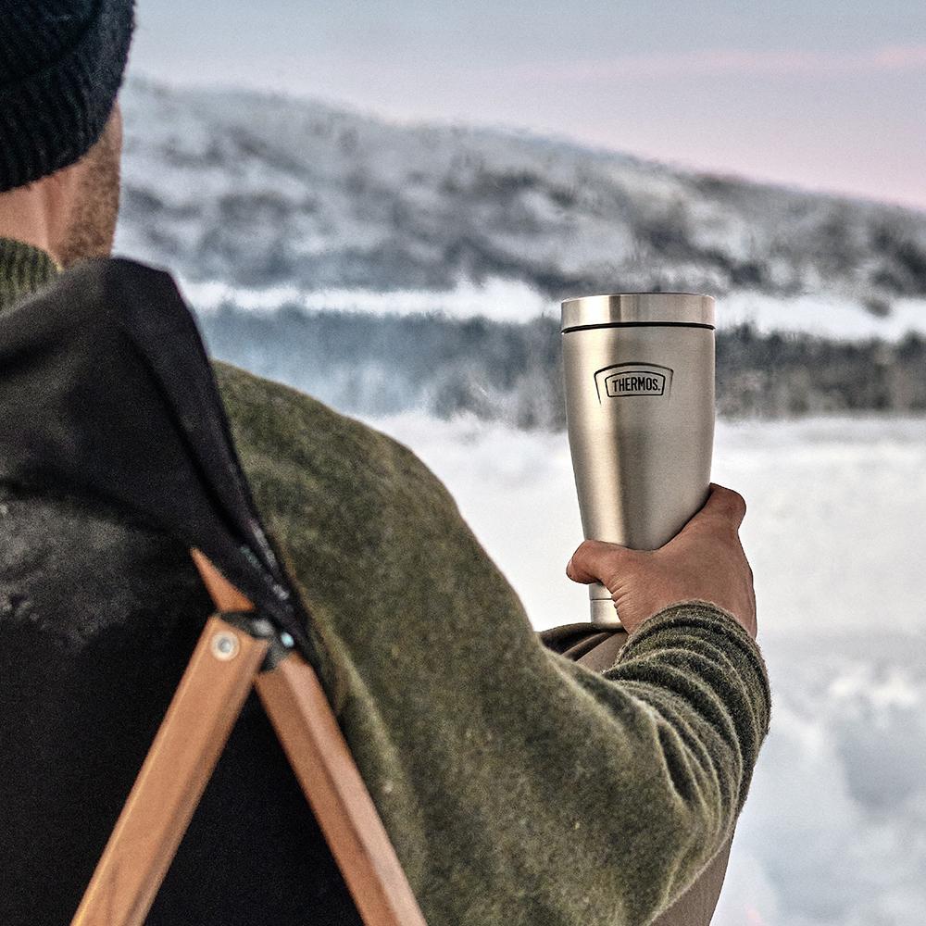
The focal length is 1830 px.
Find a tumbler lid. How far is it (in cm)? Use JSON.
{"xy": [638, 309], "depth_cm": 105.4}
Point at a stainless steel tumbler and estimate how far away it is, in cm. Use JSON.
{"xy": [637, 415], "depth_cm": 107.1}
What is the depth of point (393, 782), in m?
0.777
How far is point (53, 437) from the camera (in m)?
0.742
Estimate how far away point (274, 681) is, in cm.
74.7
